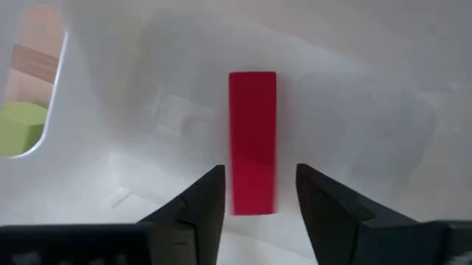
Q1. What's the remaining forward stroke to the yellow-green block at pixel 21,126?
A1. ~2.5 cm

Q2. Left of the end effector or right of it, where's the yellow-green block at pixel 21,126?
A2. Left

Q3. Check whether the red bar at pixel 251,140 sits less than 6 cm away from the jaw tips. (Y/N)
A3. Y

